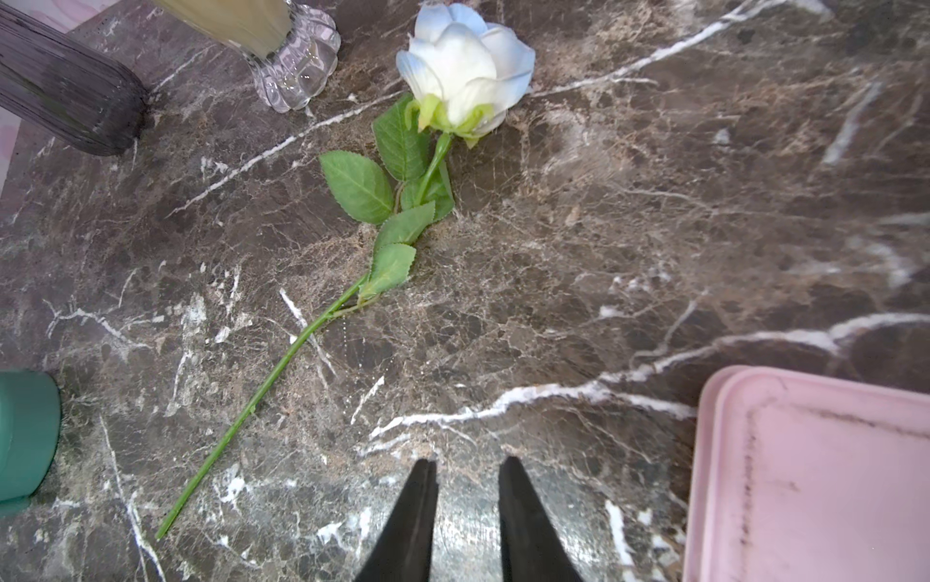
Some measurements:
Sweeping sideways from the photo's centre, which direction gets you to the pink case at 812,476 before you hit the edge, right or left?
right
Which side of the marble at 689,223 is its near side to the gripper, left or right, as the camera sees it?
left
